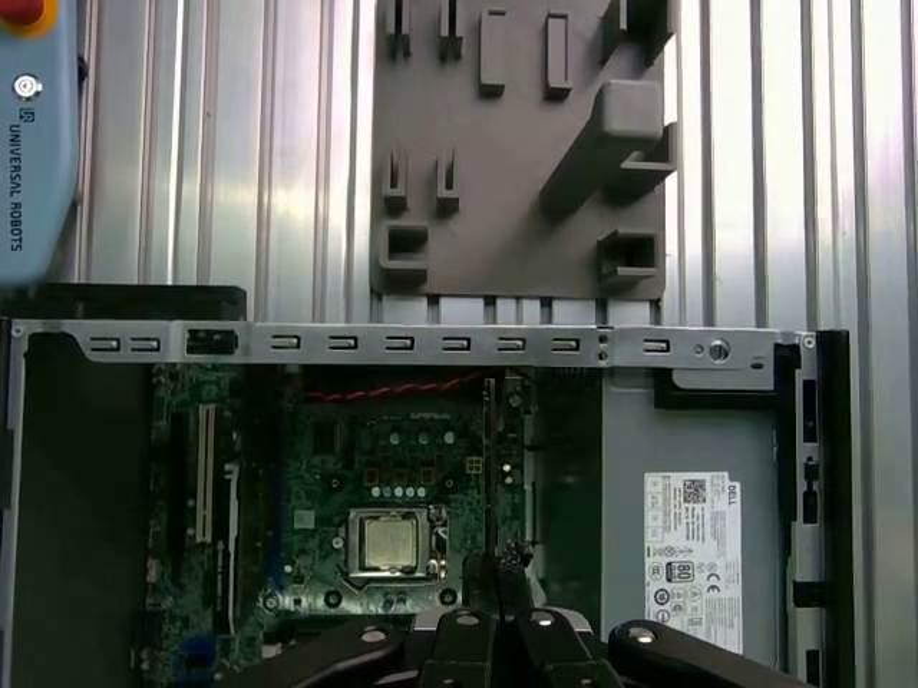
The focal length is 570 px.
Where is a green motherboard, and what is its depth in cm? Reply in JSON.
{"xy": [313, 508], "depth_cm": 37.1}
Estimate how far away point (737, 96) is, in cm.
41.9
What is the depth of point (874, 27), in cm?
42.8
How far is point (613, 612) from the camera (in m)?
0.24
